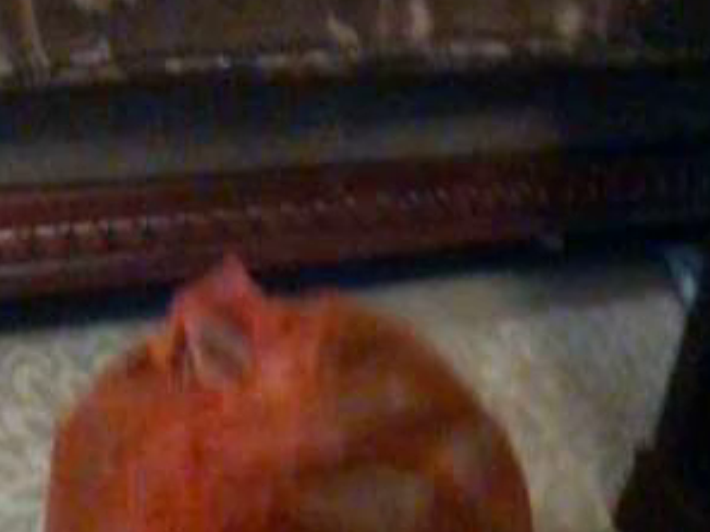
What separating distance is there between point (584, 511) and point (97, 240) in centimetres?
54.4

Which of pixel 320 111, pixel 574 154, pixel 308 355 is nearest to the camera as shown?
pixel 308 355

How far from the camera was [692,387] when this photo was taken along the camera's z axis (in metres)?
0.704

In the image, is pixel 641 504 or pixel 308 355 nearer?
pixel 308 355

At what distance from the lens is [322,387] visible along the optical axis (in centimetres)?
38.0

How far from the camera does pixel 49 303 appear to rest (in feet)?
3.072

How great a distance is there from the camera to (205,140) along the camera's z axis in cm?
84.2

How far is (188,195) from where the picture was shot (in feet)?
2.786

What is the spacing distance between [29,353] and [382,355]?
601mm

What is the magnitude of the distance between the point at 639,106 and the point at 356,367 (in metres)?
0.782

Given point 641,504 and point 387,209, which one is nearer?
point 641,504

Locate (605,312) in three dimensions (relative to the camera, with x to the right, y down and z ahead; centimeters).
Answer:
(34.0, 5.0, 108.3)

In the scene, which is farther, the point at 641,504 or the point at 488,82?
the point at 488,82

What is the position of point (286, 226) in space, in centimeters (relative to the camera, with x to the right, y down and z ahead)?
(-7.9, -3.3, 90.0)

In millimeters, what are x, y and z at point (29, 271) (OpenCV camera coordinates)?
(-337, 5, 796)

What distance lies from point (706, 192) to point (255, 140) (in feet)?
2.185

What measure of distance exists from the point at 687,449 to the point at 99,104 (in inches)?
23.98

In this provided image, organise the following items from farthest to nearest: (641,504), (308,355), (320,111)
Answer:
(320,111)
(641,504)
(308,355)

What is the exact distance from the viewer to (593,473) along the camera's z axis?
83.4cm

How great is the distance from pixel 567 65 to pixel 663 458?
13.78 inches

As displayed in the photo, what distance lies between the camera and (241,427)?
0.357 metres

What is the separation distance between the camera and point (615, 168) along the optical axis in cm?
107.4

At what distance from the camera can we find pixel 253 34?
72.6 centimetres
